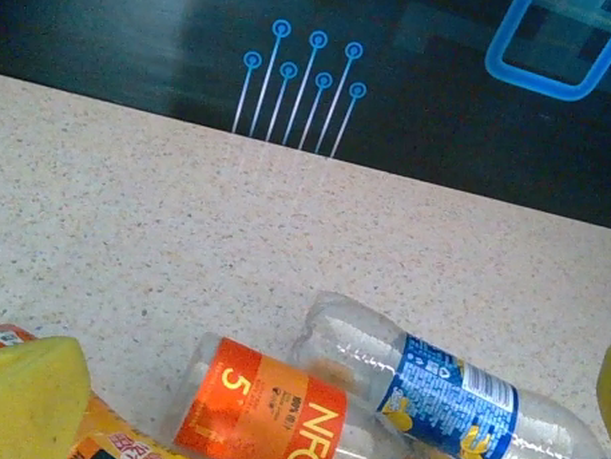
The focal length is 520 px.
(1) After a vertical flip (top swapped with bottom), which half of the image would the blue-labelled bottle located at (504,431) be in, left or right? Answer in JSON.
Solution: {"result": "right"}
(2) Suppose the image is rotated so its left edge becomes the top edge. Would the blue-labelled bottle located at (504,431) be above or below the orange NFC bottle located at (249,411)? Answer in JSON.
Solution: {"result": "below"}
